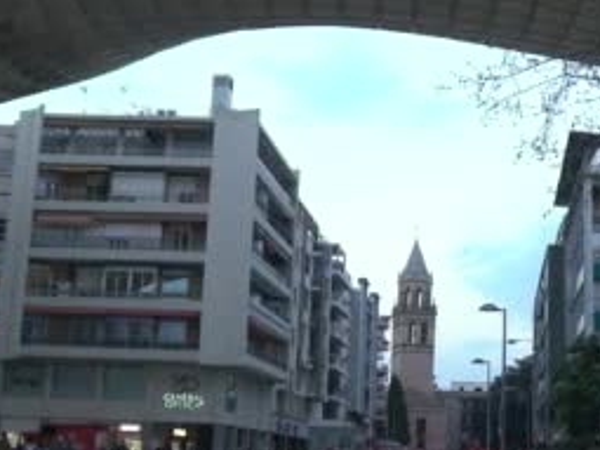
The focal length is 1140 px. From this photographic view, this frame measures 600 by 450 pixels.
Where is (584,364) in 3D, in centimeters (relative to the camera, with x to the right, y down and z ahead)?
(1427, 698, 5622)

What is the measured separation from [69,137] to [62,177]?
248 centimetres

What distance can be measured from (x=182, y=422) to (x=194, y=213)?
11.8 m

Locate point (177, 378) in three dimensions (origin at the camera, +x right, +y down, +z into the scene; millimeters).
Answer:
(-6832, 8638, 65626)

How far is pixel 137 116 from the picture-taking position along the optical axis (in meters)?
68.3

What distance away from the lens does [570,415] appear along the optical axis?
181 ft

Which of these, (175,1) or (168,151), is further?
(168,151)

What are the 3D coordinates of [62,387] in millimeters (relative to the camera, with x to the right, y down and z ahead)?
(-13330, 9189, 66470)

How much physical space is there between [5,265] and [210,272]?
11.5m

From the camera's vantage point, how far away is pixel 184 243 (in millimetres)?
66749

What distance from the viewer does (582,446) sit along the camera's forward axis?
73.8ft

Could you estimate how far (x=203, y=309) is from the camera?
64.8m

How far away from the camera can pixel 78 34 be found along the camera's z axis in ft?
136

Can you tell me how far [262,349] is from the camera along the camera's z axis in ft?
239

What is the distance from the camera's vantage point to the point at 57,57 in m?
43.8

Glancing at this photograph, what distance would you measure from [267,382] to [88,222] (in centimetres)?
1639

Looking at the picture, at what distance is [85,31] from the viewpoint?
4138cm

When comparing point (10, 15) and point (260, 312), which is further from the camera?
point (260, 312)

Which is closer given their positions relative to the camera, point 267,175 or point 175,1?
point 175,1

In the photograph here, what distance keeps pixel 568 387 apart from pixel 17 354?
30418mm

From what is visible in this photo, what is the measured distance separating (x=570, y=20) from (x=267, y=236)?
43571 millimetres
